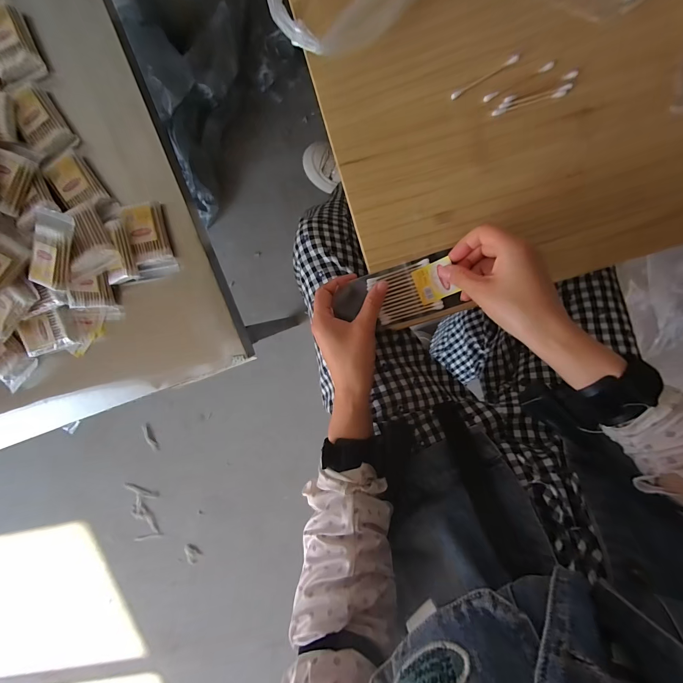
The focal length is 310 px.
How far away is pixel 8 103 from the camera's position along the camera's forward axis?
1.254 ft

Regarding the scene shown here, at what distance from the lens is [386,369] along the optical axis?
1.276 feet

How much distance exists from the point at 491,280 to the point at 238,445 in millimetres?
920

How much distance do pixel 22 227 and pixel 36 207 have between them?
0.03 metres

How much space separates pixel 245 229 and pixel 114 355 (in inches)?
20.45

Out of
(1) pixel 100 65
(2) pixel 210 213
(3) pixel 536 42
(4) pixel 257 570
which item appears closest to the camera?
(3) pixel 536 42

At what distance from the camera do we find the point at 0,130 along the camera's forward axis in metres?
0.38

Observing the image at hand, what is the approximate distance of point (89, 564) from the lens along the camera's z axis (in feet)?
5.22

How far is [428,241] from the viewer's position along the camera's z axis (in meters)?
0.34

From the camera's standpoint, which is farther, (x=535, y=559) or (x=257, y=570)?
(x=257, y=570)

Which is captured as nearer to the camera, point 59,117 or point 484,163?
point 484,163

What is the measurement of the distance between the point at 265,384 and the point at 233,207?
52.2 centimetres

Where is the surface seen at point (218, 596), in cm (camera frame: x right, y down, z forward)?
(-38.5, 80.3, 98.6)

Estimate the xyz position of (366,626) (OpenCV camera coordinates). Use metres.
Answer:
(0.021, 0.243, 0.267)

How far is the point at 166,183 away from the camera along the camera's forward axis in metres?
0.41

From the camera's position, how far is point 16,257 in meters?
0.38

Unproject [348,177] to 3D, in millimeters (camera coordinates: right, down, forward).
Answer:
(7, -178, 339)

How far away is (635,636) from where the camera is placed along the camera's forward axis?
0.17 meters

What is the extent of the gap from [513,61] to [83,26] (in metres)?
0.50

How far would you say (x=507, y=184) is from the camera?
32.5cm

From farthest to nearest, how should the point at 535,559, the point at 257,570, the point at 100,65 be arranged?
1. the point at 257,570
2. the point at 100,65
3. the point at 535,559

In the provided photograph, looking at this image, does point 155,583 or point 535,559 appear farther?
point 155,583

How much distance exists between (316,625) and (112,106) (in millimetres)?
613
